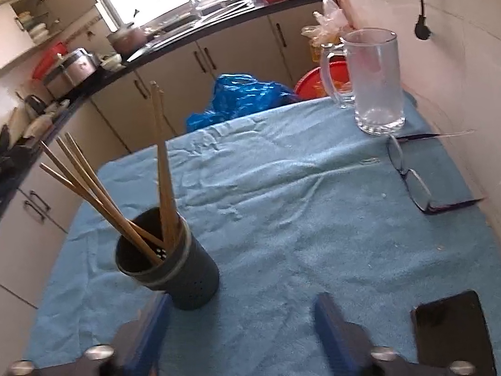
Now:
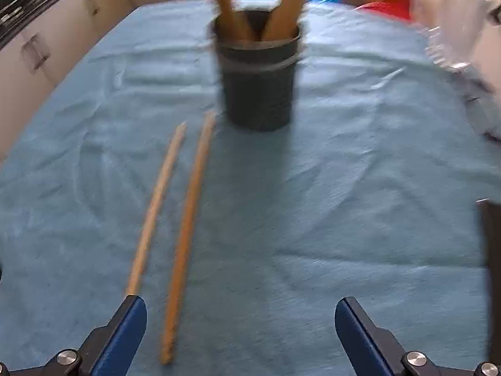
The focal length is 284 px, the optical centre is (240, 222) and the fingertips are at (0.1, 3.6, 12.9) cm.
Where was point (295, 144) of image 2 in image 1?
[222, 314]
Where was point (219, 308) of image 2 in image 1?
out of view
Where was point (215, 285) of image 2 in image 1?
out of view
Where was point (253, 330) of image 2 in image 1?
out of view
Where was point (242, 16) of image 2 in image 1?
[140, 238]
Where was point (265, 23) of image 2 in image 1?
[161, 231]
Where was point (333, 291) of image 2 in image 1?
out of view
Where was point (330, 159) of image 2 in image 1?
[252, 321]
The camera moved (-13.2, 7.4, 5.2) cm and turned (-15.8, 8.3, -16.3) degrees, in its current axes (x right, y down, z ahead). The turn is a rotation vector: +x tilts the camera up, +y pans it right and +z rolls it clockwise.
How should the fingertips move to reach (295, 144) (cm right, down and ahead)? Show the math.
In image 1: (222, 314)
Lens distortion: small
With the camera's turn undone = (222, 314) rotated by (15.8, -8.3, 16.3) degrees = (168, 221)
Disparity in x = 168 − 295 = -127 px
Pixels from centre = 168 − 240 = -72 px
Depth = (focal length × move right − pixels from centre × move ahead) / disparity = (284 × (-13.2) − (-72) × 5.2) / (-127) = (-3748.8 − (-374.4)) / (-127) = -3374.4 / (-127) = 26.6 cm
Right of the camera ≈ 5.4 cm
Down from the camera ≈ -7.6 cm
Offset = (right, down, depth) − fingertips = (5.4, -7.6, 26.6) − (0.1, 3.6, 12.9) = (5.3, -11.2, 13.7) cm
If I closed now, would that point be between the fingertips? no
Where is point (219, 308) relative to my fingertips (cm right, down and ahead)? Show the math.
In image 1: out of view, so can't triangulate
Estimated depth ≈ 19.7 cm
Right of the camera ≈ -1.5 cm
Down from the camera ≈ 6.2 cm
Offset = (right, down, depth) − fingertips = (-1.5, 6.2, 19.7) − (0.1, 3.6, 12.9) = (-1.6, 2.6, 6.8) cm
If I closed now, would that point be between the fingertips? no
